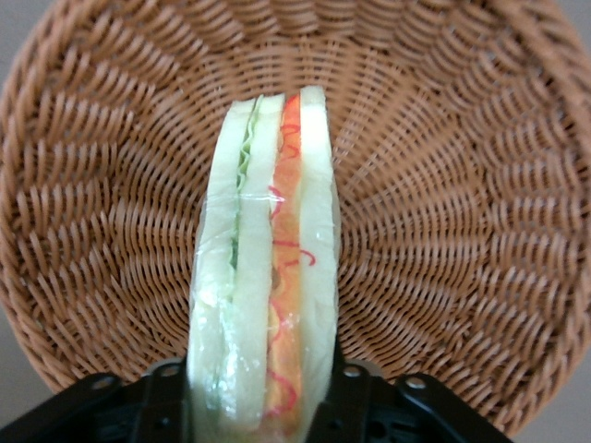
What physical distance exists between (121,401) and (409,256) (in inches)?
6.14

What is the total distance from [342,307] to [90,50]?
0.598 feet

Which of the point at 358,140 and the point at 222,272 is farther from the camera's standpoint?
the point at 358,140

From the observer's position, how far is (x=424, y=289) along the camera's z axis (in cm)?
21.0

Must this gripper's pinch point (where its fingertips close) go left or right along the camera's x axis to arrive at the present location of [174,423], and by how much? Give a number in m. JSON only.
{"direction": "left", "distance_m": 0.018}

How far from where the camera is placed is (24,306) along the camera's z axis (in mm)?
178

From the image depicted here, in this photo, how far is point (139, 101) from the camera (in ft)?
0.609

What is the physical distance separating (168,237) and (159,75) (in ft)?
0.287

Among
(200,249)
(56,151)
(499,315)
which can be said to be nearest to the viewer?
(200,249)

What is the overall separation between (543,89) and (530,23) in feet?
0.092

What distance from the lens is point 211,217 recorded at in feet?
0.441

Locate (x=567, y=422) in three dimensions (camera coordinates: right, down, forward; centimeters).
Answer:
(18.1, 13.1, 24.0)

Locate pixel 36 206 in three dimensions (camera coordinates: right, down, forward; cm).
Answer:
(-12.8, -1.0, 17.4)

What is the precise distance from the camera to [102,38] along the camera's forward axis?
0.509 feet

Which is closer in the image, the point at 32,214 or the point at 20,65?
the point at 20,65

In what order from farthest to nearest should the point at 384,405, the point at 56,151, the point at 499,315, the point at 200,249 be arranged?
the point at 499,315, the point at 56,151, the point at 200,249, the point at 384,405

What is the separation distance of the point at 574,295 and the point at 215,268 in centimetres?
17.1

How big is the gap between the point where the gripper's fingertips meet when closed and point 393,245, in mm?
88

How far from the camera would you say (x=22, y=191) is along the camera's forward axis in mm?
168

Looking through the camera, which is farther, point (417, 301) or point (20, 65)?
point (417, 301)

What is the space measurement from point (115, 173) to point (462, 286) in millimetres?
210

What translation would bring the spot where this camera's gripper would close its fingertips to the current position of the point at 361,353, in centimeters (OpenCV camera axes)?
(5.2, 2.8, 6.1)

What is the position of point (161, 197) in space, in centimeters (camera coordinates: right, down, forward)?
(-7.7, -1.7, 20.2)

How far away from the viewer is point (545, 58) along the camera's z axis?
14.6 cm

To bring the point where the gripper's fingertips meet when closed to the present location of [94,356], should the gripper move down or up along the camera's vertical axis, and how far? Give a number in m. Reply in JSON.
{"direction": "down", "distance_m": 0.021}

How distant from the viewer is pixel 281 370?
0.115m

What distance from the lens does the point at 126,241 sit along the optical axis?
207mm
